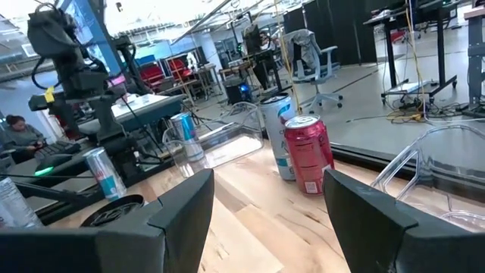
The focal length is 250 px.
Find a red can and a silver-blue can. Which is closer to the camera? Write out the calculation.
Red can: pixel (305, 131), depth ≈ 36.1 cm
Silver-blue can: pixel (183, 122), depth ≈ 59.6 cm
Compare the depths: 36.1 < 59.6
Answer: red can
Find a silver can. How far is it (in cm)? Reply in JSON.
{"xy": [100, 164], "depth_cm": 60.5}
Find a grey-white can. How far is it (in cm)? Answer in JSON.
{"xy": [17, 213], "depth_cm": 52.1}
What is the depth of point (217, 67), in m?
5.27
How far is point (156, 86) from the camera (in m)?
4.77
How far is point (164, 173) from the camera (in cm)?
70.7
